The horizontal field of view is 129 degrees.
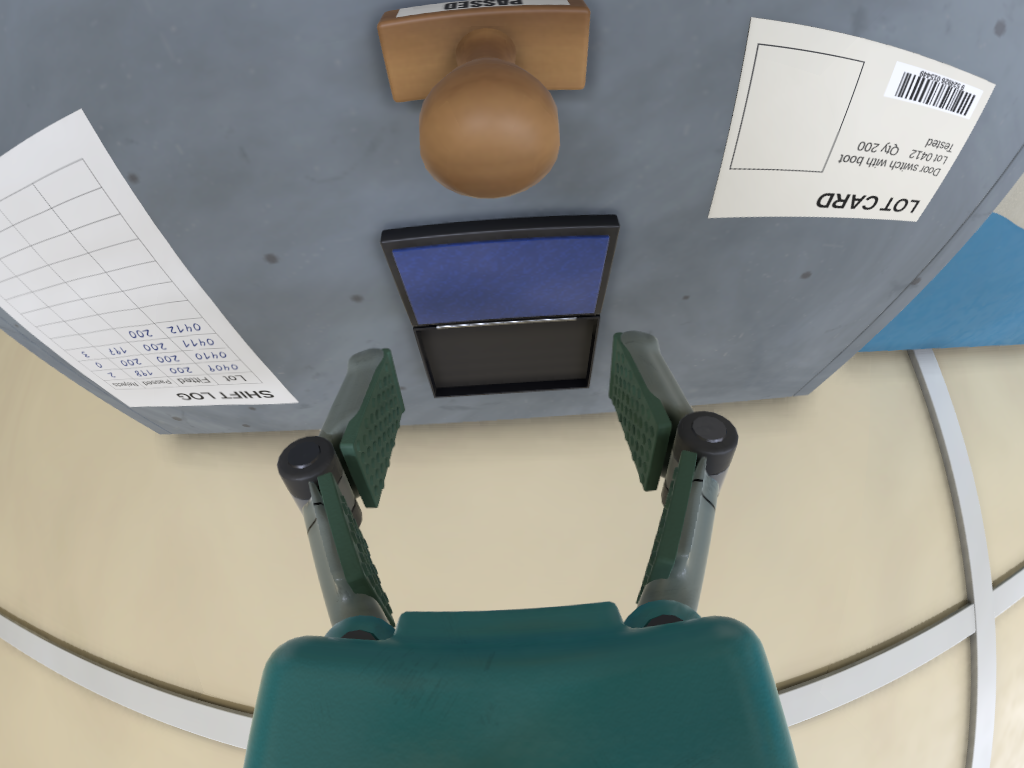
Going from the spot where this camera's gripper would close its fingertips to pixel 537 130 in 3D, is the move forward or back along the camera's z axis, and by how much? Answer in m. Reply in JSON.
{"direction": "back", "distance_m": 0.055}

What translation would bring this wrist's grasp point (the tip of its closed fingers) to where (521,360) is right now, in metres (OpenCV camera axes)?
(0.009, -0.017, 0.167)

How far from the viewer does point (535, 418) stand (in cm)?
45.1

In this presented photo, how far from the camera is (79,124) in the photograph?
10.6 cm

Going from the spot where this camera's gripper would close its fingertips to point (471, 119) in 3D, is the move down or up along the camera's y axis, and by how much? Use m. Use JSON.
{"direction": "up", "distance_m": 0.052}

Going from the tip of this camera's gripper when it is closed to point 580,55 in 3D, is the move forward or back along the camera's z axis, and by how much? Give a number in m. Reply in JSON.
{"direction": "back", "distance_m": 0.024}

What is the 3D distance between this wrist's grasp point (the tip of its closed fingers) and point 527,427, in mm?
314

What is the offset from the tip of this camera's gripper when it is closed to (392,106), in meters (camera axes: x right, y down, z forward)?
(-0.041, -0.102, 0.004)

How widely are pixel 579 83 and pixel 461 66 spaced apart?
0.184 ft

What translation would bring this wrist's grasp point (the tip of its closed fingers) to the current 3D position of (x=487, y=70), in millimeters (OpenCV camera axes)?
(-3, -65, -59)

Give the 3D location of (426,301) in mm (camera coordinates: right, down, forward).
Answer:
(-45, -43, 234)

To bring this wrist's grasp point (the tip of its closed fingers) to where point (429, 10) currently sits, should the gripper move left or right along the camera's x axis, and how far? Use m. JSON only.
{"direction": "left", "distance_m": 0.022}

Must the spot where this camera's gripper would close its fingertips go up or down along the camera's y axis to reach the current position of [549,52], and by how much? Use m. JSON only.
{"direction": "up", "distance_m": 0.101}

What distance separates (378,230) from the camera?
199 mm

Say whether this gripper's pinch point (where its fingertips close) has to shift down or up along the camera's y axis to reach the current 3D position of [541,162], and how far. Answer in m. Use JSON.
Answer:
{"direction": "up", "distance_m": 0.048}

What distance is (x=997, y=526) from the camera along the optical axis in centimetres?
35.1

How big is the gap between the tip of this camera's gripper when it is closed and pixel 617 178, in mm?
110

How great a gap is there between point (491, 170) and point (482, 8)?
6.5cm

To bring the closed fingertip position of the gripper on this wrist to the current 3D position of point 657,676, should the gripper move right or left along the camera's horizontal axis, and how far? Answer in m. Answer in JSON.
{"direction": "right", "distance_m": 0.020}
